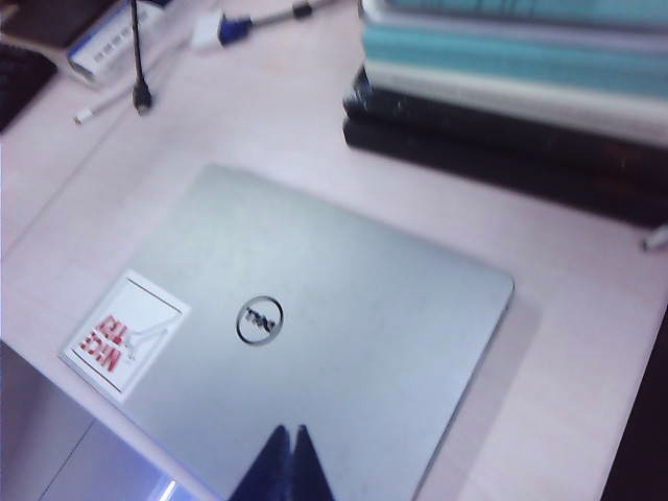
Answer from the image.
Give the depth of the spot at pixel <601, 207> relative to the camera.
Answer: Depth: 0.352 metres.
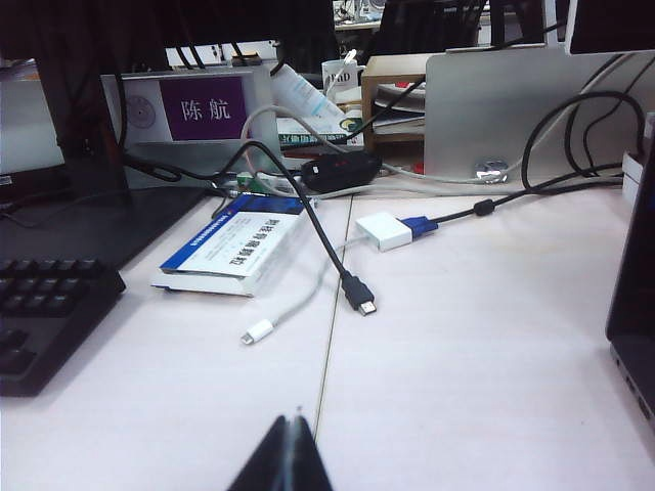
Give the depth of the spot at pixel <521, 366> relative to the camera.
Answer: Depth: 0.321 metres.
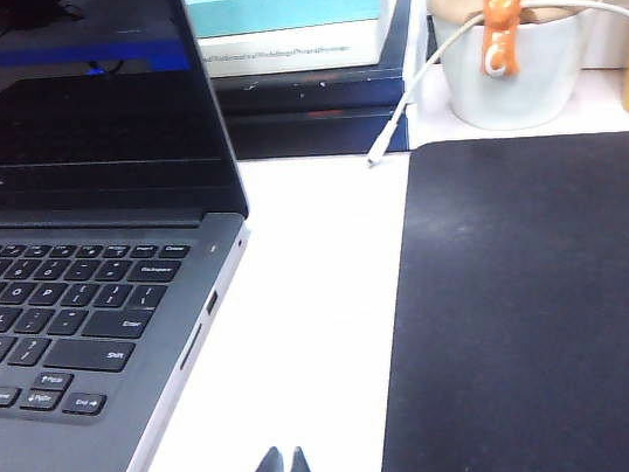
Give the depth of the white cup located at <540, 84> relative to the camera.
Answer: Depth: 0.334 metres.
